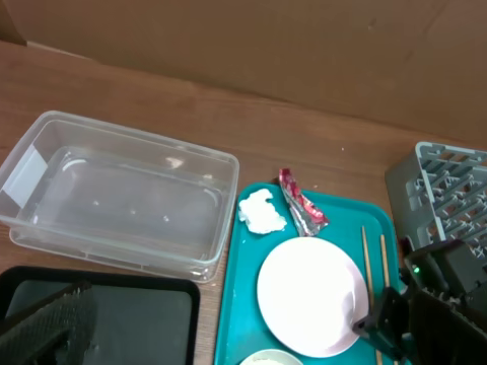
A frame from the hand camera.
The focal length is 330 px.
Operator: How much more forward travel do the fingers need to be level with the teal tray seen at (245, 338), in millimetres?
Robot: Looks like 269mm.
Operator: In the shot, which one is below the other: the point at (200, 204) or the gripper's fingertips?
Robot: In the shot, the gripper's fingertips are below the point at (200, 204).
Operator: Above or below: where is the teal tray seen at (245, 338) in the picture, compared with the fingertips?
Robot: The teal tray seen at (245, 338) appears below the fingertips in the picture.
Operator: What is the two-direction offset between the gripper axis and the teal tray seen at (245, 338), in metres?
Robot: Go 0.016m to the left and 0.352m down.
